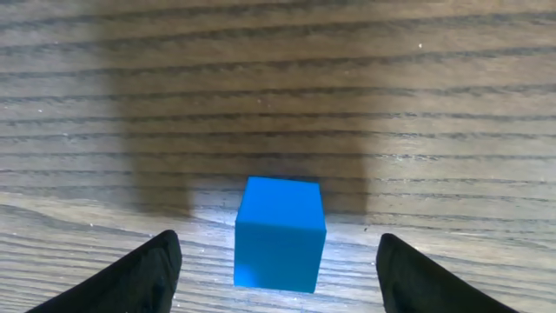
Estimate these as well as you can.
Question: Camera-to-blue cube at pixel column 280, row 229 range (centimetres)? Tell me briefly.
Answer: About 8.1 centimetres.

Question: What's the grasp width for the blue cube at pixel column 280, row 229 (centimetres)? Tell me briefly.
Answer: I'd estimate 2.6 centimetres.

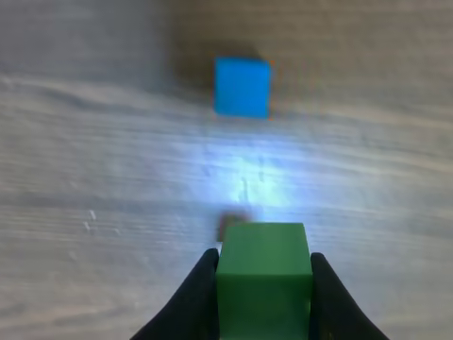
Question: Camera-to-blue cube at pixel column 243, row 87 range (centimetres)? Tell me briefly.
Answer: About 15.3 centimetres.

